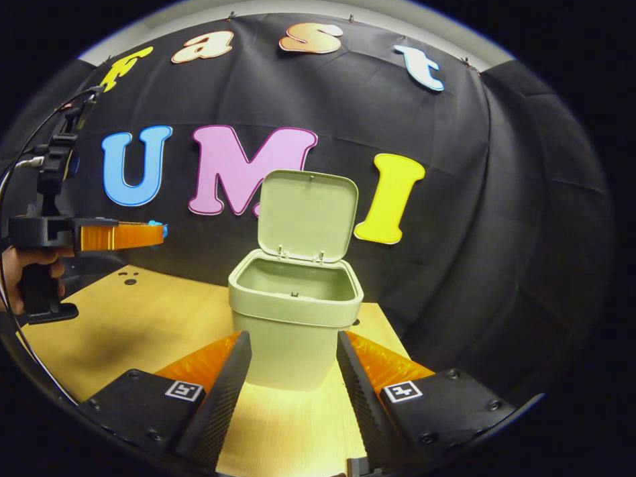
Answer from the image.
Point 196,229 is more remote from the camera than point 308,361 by 11.7 in.
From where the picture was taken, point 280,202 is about 16.3 in away.
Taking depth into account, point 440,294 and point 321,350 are 24.4 in apart.
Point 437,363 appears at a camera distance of 24.0 in.
